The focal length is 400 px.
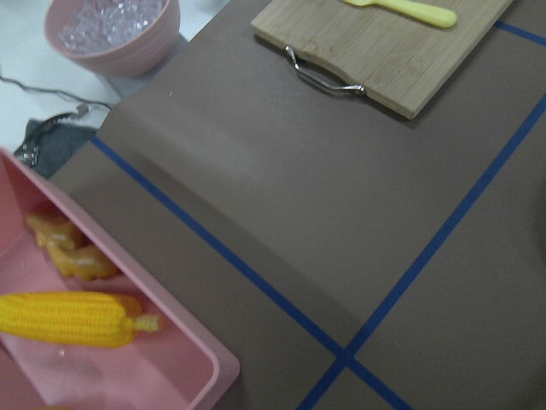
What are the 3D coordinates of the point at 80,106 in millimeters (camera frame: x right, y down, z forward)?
(-324, -169, 665)

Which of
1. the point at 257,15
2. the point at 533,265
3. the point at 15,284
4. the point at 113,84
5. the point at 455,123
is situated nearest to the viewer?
the point at 533,265

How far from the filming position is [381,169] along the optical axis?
0.411m

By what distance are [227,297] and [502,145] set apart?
0.314 m

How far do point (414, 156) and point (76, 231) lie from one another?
36.4 centimetres

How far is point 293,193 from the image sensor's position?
42.0 cm

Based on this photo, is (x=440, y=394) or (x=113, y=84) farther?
(x=113, y=84)

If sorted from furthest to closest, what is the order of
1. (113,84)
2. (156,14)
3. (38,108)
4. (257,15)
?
(38,108), (113,84), (156,14), (257,15)

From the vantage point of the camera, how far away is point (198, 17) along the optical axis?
682mm

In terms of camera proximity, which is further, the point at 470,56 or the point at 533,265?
the point at 470,56

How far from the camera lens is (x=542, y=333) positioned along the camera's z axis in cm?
33.1

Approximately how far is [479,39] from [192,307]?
42.4 cm

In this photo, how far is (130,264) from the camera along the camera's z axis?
0.357m

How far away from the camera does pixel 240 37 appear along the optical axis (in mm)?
514

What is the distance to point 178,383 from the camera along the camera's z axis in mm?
370

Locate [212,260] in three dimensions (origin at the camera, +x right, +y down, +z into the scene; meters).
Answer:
(-0.063, 0.055, 0.409)

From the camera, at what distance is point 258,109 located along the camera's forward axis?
467 mm

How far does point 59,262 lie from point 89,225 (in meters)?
0.078

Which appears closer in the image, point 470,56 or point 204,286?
point 204,286

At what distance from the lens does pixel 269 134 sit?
45.2 centimetres

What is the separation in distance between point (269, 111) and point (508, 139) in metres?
0.254

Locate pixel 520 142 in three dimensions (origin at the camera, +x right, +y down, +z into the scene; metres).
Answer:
(0.246, -0.065, 0.394)

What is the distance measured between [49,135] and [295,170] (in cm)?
45.7
